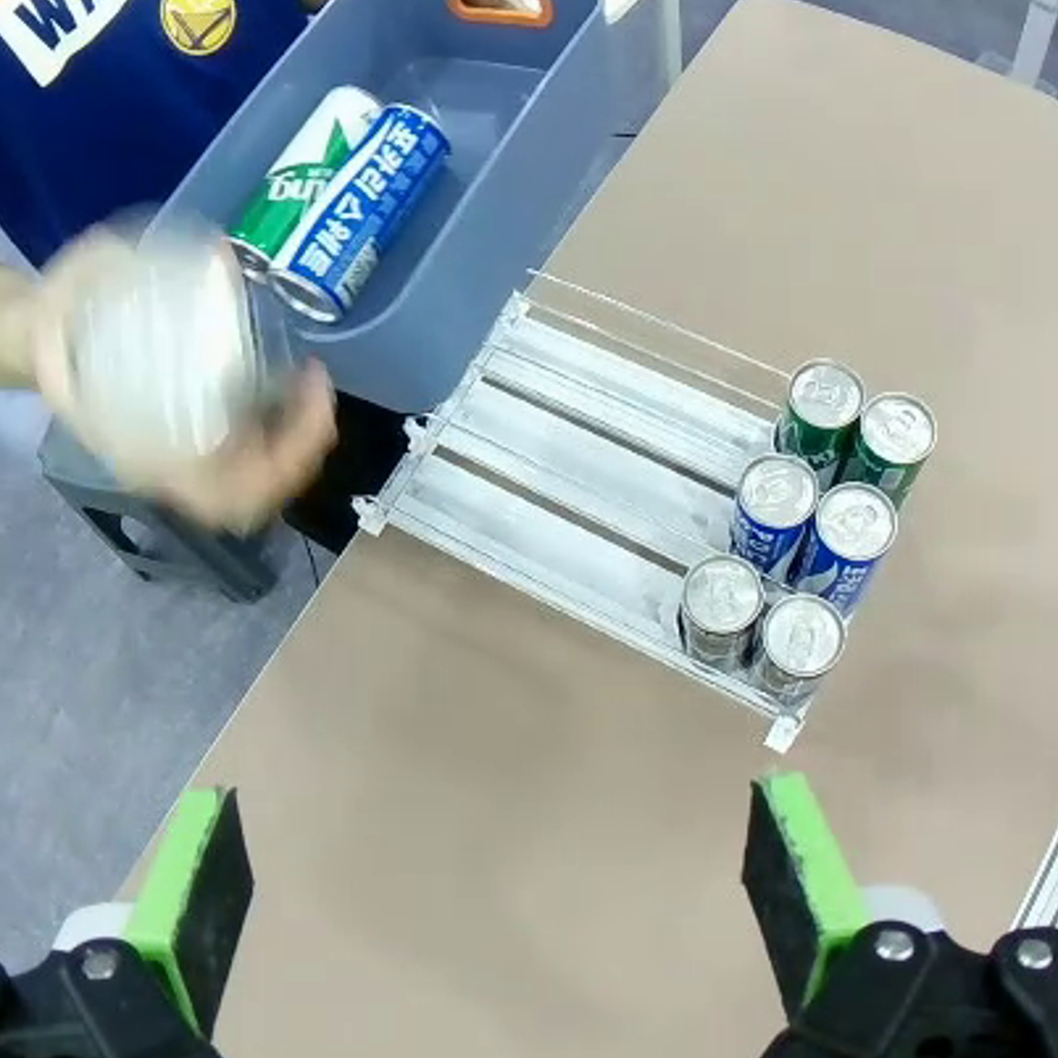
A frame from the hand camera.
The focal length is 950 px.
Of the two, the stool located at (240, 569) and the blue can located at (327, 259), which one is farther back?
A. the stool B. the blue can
A.
